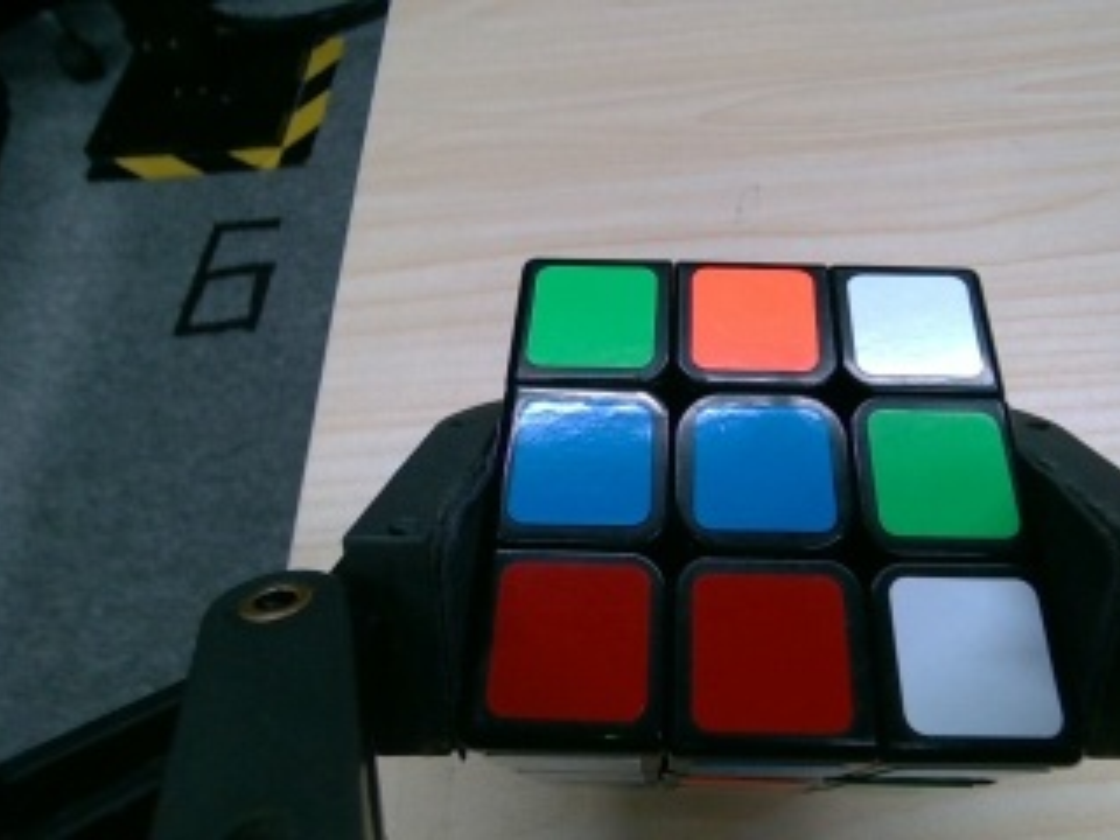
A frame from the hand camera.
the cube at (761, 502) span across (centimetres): 1.6
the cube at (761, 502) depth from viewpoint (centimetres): 7.9
